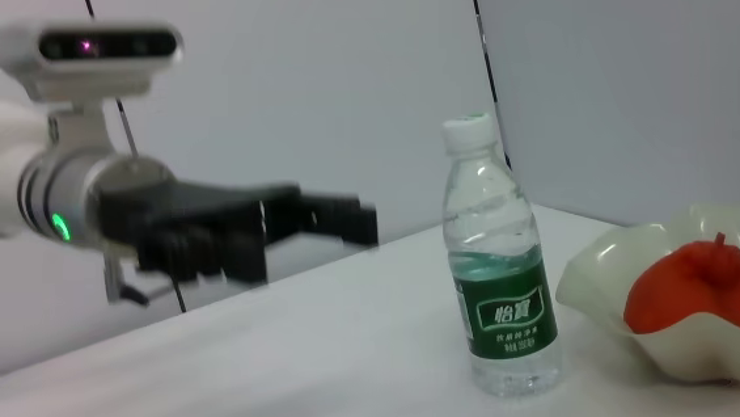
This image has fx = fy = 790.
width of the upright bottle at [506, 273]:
6 cm
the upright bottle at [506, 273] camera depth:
48 cm
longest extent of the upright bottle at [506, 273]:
18 cm
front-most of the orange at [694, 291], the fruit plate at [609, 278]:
the orange
